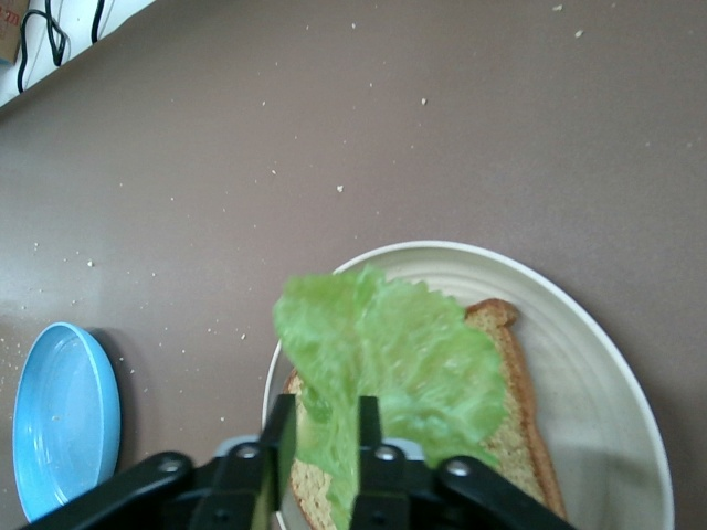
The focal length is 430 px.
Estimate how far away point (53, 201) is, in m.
0.54
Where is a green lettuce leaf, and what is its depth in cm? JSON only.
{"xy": [361, 334], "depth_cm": 16.9}
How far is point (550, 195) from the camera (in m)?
0.21
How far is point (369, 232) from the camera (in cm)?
26.3
